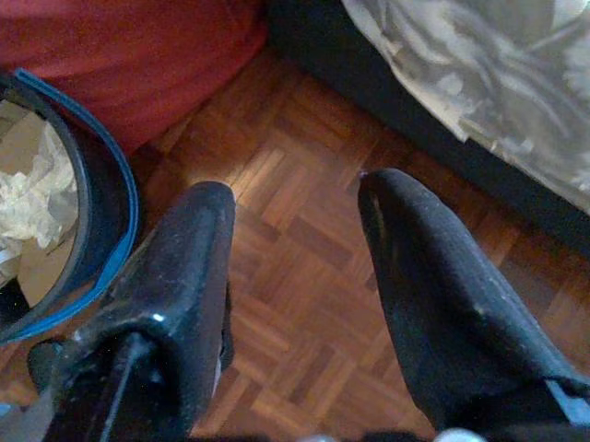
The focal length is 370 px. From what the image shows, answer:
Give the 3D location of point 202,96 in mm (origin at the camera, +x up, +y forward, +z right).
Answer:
(198, 603, -150)

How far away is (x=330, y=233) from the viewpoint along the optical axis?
64.0 centimetres

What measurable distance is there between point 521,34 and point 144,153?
0.544 m

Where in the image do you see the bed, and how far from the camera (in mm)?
(479, 83), 360 mm

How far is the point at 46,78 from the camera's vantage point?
383 millimetres

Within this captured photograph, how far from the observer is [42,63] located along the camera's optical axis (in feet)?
1.200

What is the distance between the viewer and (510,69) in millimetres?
322

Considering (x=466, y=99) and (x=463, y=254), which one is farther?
(x=466, y=99)

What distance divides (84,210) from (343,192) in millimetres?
404

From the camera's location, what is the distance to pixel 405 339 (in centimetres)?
7.3

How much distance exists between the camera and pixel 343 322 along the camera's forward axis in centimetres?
65.0

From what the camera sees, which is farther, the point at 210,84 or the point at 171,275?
the point at 210,84

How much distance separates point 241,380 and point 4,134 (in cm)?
51.5

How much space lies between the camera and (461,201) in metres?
0.653

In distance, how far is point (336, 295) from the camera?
25.48 inches

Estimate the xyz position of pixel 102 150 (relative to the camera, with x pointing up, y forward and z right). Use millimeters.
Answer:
(78, 432, -225)

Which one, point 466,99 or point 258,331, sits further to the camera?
point 258,331

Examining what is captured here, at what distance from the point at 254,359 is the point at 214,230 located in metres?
0.631
